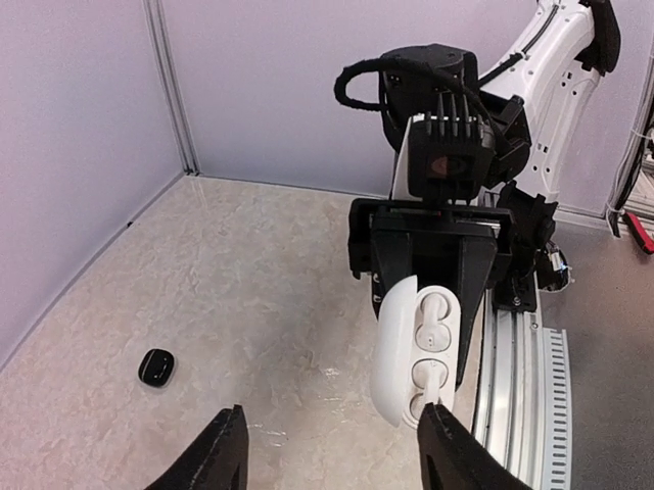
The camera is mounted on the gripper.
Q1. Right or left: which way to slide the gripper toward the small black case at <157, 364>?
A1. Left.

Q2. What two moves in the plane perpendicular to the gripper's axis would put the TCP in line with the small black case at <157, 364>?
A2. 223 millimeters to the left; 238 millimeters down.

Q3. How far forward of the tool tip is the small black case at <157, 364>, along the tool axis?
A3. 248 millimeters.

